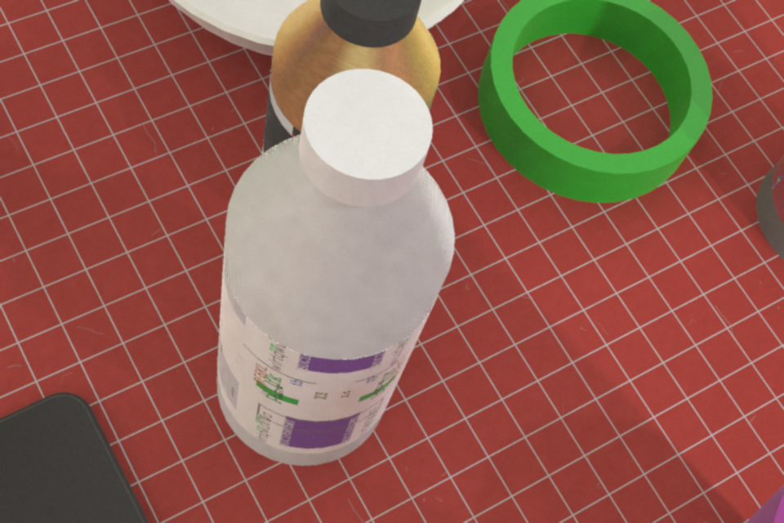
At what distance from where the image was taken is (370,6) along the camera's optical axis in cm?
34.1

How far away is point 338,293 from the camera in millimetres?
295

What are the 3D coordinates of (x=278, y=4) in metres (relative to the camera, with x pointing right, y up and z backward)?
(-0.048, 0.108, -0.492)

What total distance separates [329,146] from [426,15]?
0.222 meters

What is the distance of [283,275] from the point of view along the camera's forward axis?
296 mm

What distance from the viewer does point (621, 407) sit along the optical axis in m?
0.440

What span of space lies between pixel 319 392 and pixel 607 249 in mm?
172

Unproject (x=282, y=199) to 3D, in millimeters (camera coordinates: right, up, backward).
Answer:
(-27, 15, -290)

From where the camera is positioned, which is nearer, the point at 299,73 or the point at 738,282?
the point at 299,73

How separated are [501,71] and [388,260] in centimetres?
19.8

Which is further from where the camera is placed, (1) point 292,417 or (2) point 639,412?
(2) point 639,412

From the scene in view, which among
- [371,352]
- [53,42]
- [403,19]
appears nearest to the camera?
[371,352]

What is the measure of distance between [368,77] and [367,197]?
2.9cm

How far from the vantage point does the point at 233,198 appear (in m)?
0.313

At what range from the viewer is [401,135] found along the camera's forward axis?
10.59 inches

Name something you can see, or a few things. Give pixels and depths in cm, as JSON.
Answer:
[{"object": "bottle", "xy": [331, 270], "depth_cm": 29.1}]

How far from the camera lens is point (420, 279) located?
304 millimetres

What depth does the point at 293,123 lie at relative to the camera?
0.380 m
